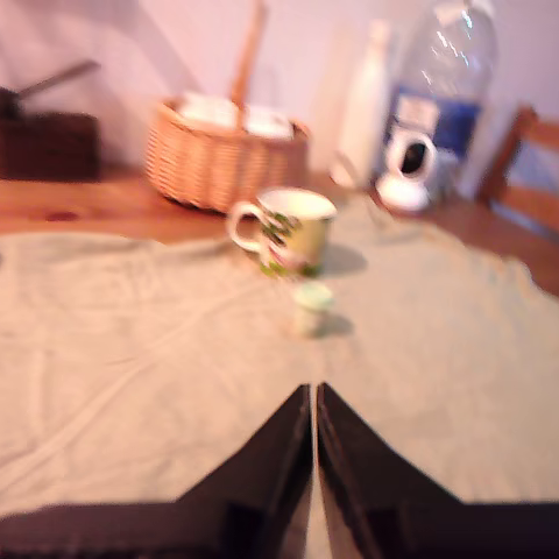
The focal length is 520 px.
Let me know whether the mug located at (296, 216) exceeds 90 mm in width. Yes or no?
Yes
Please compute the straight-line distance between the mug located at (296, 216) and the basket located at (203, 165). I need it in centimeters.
Approx. 19 cm
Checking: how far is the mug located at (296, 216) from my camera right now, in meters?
Approx. 0.53 m
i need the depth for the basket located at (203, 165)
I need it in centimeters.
Approx. 66 cm
